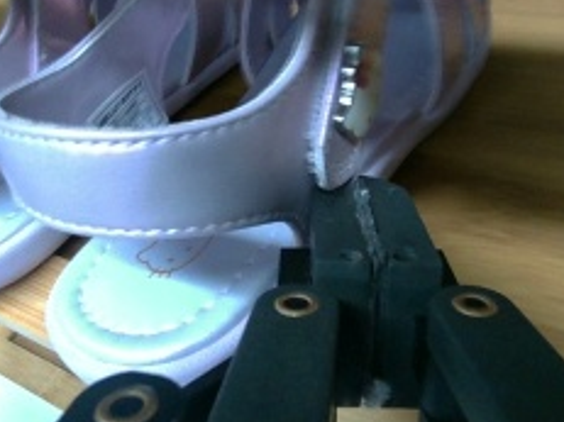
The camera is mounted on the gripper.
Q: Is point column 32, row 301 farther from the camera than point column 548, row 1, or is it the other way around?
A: point column 548, row 1
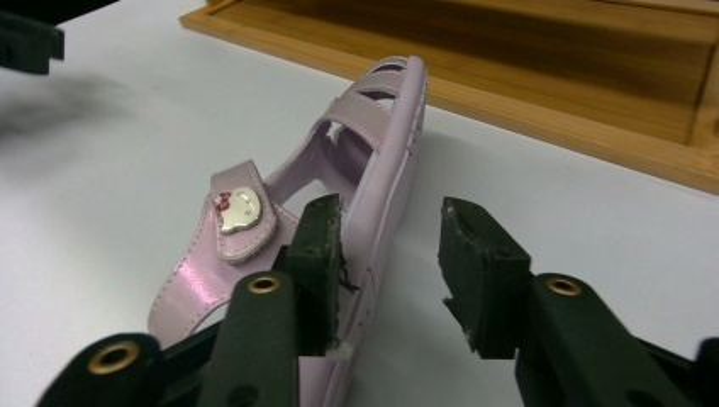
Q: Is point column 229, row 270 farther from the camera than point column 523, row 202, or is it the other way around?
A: point column 523, row 202
